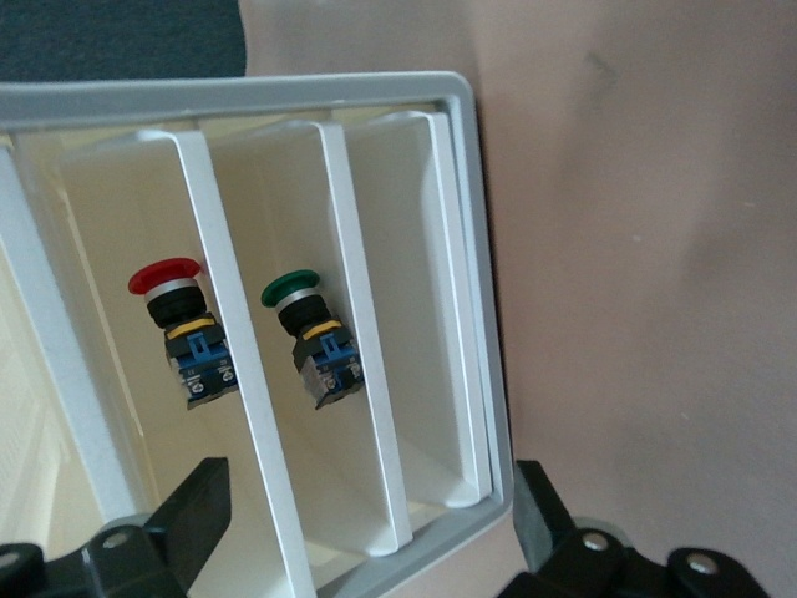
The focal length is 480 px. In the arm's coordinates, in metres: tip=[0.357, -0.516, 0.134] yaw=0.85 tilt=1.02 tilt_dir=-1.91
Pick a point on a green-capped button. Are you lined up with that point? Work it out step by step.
Green-capped button: at (313, 338)
Where the gripper would land if lowered straight down: (621, 363)
Error right in the image ~ -0.121 m
Error up in the image ~ -0.004 m
Image right, in the arm's axes = (cos(yaw), sin(yaw)) = (cos(0.85), sin(0.85)) = (0.660, 0.751)
Image up, in the arm's axes = (-sin(yaw), cos(yaw)) = (-0.751, 0.660)
Move = error right * image right + error up * image up = -0.121 * (0.660, 0.751) + (-0.004) * (-0.751, 0.660) = (-0.077, -0.094) m
Goal = tip + move = (0.357, -0.516) + (-0.077, -0.094) = (0.280, -0.610) m
Distance to move = sqrt((-0.077)**2 + (-0.094)**2) = 0.122 m
Lined up (within 0.02 m)? 0.122 >= 0.02, so no
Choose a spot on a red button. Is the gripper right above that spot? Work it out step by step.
Red button: at (182, 328)
Where the gripper would land if lowered straight down: (621, 363)
Error right in the image ~ -0.147 m
Error up in the image ~ 0.010 m
Image right, in the arm's axes = (cos(yaw), sin(yaw)) = (cos(0.85), sin(0.85)) = (0.660, 0.751)
Image up, in the arm's axes = (-sin(yaw), cos(yaw)) = (-0.751, 0.660)
Move = error right * image right + error up * image up = -0.147 * (0.660, 0.751) + 0.010 * (-0.751, 0.660) = (-0.105, -0.104) m
Goal = tip + move = (0.357, -0.516) + (-0.105, -0.104) = (0.252, -0.620) m
Distance to move = sqrt((-0.105)**2 + (-0.104)**2) = 0.148 m
Lined up (within 0.02 m)? 0.148 >= 0.02, so no
